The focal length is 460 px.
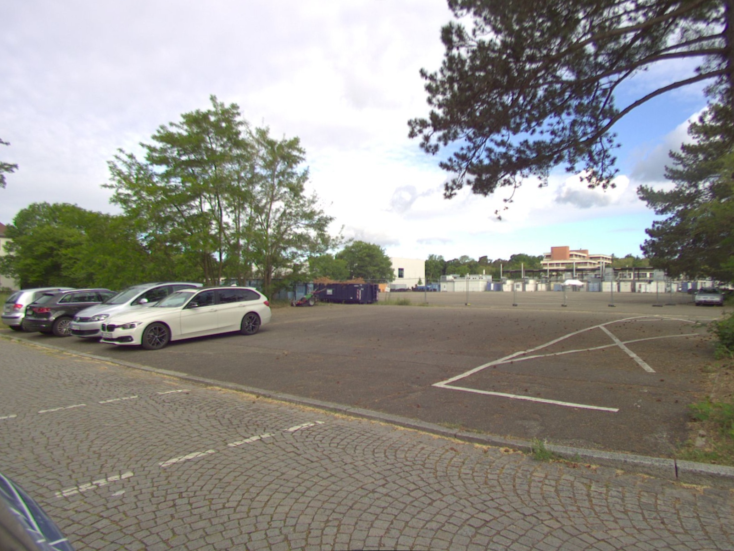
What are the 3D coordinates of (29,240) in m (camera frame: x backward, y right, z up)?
(-74.54, -53.43, 5.33)

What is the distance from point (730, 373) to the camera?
6.66 m

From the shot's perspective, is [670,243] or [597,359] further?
[670,243]

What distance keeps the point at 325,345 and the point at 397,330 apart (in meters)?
3.06

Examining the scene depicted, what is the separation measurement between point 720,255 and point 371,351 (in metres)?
39.2

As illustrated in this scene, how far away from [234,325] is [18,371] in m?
5.16

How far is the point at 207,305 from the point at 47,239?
252 feet

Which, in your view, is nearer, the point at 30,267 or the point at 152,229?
the point at 152,229

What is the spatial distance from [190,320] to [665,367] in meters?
10.6

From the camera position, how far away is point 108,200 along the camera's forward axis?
68.5 ft

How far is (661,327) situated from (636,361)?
708cm

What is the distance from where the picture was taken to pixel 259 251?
2292cm

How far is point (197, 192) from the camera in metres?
20.6

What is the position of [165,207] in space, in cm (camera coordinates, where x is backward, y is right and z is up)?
(-2010, -871, 287)

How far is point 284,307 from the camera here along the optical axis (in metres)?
26.5

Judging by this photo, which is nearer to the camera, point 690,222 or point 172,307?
point 172,307

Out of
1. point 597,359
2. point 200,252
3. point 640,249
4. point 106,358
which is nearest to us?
point 597,359

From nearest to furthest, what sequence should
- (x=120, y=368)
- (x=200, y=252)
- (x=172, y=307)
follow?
(x=120, y=368) < (x=172, y=307) < (x=200, y=252)

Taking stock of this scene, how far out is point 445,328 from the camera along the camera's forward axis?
14.1 meters

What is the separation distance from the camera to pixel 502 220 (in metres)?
12.6

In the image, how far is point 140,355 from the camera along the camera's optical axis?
10735mm

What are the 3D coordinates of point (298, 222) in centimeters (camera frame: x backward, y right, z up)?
(-2604, -387, 290)

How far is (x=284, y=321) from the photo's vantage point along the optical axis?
1790 centimetres
